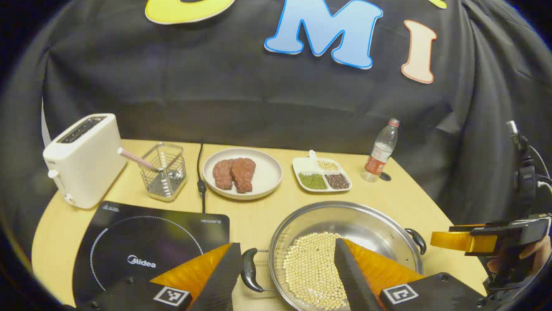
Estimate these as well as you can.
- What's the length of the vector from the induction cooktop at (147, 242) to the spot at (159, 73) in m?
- ~0.527 m
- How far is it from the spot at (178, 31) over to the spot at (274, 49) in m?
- ~0.299 m
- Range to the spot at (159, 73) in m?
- ~0.485 m
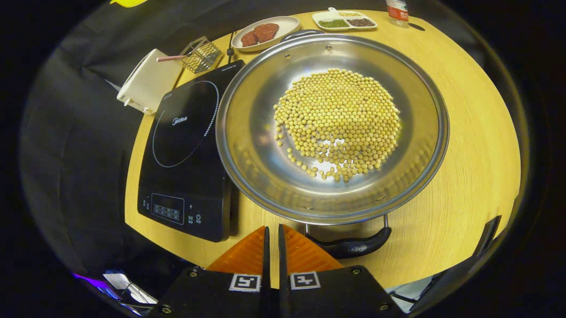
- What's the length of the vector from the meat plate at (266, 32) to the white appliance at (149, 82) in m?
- ~0.367 m
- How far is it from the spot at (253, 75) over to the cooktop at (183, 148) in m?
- ~0.179 m
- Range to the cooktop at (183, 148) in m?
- ~0.257 m
